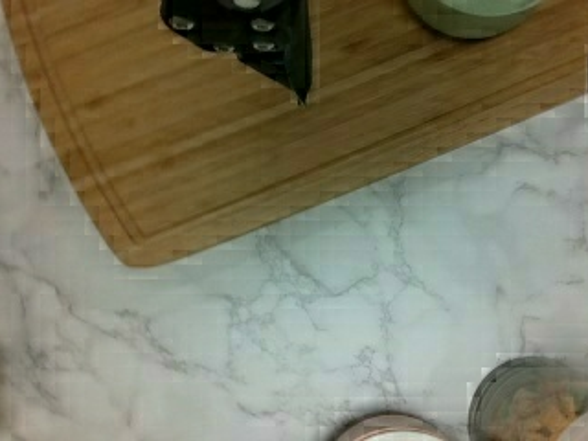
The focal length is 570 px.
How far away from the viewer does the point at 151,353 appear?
1.362 feet

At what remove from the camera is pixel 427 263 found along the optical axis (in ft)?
1.33

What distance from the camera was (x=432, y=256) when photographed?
0.41 meters

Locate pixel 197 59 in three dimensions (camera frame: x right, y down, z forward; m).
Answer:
(-0.068, -0.114, 0.406)

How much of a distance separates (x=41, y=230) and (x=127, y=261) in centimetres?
7.4

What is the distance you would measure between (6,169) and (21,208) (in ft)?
0.10

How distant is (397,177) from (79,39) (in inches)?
9.71

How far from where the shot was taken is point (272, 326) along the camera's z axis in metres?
0.41

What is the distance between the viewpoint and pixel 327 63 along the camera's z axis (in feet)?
1.31

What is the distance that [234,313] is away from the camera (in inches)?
16.26

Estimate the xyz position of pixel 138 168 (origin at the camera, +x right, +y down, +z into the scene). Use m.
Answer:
(-0.108, -0.037, 0.406)

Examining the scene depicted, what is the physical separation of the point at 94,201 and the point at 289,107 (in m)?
0.15

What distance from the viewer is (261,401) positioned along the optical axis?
40.8 cm

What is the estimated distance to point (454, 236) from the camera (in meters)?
0.41

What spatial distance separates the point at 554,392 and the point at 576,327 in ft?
0.31

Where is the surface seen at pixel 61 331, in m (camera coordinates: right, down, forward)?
(-0.165, 0.079, 0.420)

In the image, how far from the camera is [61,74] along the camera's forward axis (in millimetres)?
414

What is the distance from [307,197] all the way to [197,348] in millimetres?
134
